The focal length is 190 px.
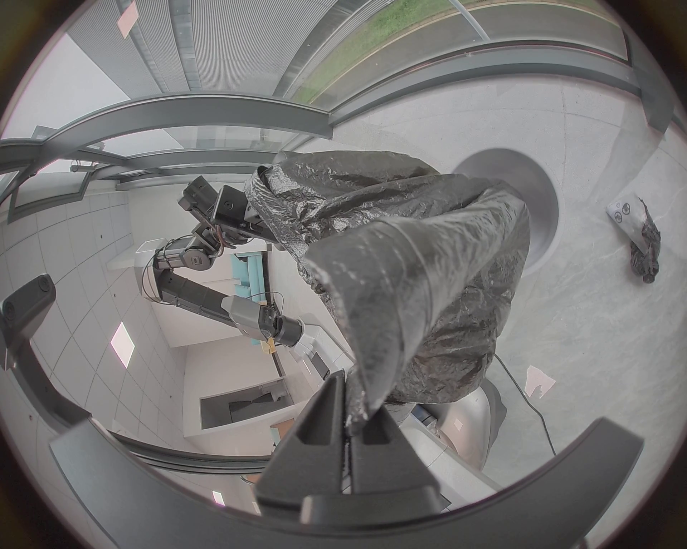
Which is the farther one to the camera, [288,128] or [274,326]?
[288,128]

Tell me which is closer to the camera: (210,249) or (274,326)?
(210,249)

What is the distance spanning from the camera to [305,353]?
0.514 m

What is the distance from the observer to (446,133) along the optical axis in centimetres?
45.8

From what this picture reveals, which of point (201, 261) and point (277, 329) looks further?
point (277, 329)

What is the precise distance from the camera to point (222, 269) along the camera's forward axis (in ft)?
12.412

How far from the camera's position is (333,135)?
3.305 ft

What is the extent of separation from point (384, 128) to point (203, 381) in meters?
6.540

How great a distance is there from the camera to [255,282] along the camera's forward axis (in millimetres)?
3681

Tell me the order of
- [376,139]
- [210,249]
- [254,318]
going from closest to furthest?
1. [210,249]
2. [254,318]
3. [376,139]

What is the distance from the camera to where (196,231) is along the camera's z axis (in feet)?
0.881

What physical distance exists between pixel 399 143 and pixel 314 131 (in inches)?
24.57

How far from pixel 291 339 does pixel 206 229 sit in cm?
37.2

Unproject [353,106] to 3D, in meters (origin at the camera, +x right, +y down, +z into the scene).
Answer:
(0.051, -0.856, 0.736)

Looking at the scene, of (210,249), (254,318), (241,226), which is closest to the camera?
(241,226)

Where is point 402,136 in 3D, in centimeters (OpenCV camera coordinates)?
(23.1, -54.4, 60.5)

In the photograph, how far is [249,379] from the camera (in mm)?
4615

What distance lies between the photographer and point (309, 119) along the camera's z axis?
893 millimetres

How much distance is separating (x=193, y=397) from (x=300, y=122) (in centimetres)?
629.7

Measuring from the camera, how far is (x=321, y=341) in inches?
19.71

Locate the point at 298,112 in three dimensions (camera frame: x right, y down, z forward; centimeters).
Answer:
(-26.0, -94.3, 83.9)

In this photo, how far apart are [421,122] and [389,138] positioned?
168mm

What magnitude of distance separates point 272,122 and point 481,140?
3.325 ft
